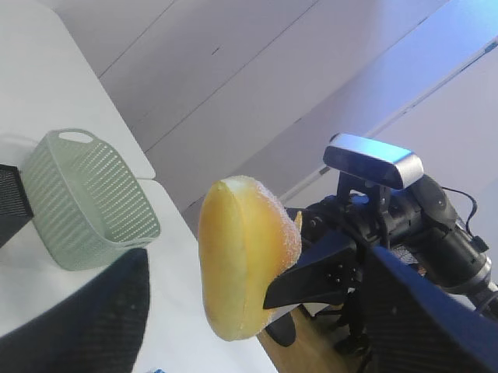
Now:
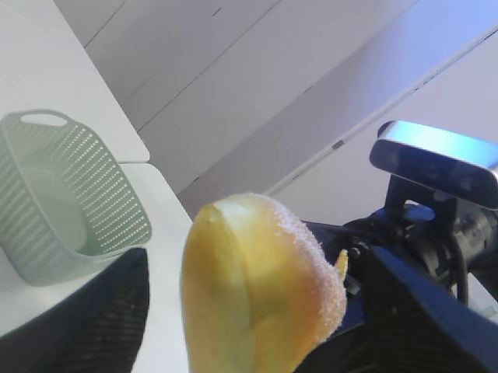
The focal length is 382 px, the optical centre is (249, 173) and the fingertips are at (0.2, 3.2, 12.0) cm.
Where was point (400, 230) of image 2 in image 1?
[342, 208]
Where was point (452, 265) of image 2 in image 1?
[379, 232]
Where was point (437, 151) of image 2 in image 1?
[363, 152]
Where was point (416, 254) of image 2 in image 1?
[354, 224]
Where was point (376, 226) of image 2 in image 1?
[326, 205]
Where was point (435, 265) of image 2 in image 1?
[367, 232]
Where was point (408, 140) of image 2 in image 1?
[346, 146]
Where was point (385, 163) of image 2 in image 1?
[334, 163]
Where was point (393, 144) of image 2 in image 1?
[337, 149]
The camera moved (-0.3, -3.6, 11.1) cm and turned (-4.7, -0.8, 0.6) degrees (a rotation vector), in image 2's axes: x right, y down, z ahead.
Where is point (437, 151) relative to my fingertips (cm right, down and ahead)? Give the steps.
Same point in image 1: (363, 152)
Lens distortion: small
Corrected for the turn = (363, 152) rotated by (4.7, 0.8, -0.6) degrees = (369, 119)
Shift in x = 369 - 437 = -68 px
Pixels from centre = 369 - 249 = 120 px
Depth = (focal length × move right - pixels from centre × move ahead) / shift = (382 × (-0.3) - 120 × 11.1) / (-68) = (-114.6 - 1332) / (-68) = -1446.6 / (-68) = 21.3 cm
Right of the camera = (x - centre x) × depth / focal length = (437 - 249) × 21.3 / 382 = 10.5 cm
Down from the camera = (y - centre y) × depth / focal length = (151 - 173) × 21.3 / 382 = -1.2 cm
From the fingertips = (right, down, depth) - fingertips = (10.5, -1.2, 21.3) - (0.2, 3.2, 12.0) = (10.3, -4.4, 9.3) cm
If I closed now, would that point be between the fingertips? no
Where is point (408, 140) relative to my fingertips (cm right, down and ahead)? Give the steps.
Same point in image 1: (346, 146)
Lens distortion: small
Corrected for the turn = (346, 146) rotated by (4.7, 0.8, -0.6) degrees = (352, 113)
Shift in x = 352 - 408 = -56 px
Pixels from centre = 352 - 249 = 103 px
Depth = (focal length × move right - pixels from centre × move ahead) / shift = (382 × (-0.3) - 103 × 11.1) / (-56) = (-114.6 - 1143.3) / (-56) = -1257.9 / (-56) = 22.5 cm
Right of the camera ≈ 9.2 cm
Down from the camera ≈ -1.9 cm
From the fingertips = (right, down, depth) - fingertips = (9.2, -1.9, 22.5) - (0.2, 3.2, 12.0) = (9.0, -5.1, 10.5) cm
If I closed now, would that point be between the fingertips? no
